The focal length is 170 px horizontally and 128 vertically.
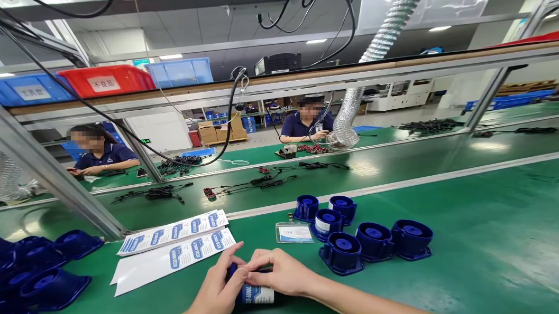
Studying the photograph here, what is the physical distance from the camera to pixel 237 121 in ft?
13.434

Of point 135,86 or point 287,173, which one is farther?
point 287,173

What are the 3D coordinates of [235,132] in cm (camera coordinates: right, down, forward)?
(-113.0, -83.3, 411.3)

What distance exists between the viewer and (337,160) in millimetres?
1081

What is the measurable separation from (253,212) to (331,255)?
0.900 feet

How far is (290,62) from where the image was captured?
0.586m

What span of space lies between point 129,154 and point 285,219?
1428 mm

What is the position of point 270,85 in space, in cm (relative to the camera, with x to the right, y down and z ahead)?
(-2.6, -22.3, 41.0)

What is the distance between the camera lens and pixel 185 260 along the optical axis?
14.41 inches

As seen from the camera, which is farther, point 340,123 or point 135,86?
point 340,123

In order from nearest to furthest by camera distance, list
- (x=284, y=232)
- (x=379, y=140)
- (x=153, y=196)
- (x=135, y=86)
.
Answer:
(x=135, y=86) < (x=284, y=232) < (x=153, y=196) < (x=379, y=140)

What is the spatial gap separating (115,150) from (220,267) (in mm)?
1504

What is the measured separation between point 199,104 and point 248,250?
1.852 ft

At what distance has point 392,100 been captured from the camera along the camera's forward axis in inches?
255.68

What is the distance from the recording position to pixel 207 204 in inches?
24.75

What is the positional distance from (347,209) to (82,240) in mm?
778

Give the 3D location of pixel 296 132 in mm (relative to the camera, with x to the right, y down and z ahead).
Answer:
(132, -290, 1545)

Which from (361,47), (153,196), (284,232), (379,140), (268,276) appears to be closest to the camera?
(268,276)

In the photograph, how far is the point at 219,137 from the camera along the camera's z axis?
162.76 inches

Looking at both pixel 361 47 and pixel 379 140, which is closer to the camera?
pixel 361 47

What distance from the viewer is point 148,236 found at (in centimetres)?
42.6

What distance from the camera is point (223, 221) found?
49.7 cm

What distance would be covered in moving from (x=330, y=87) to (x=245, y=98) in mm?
217
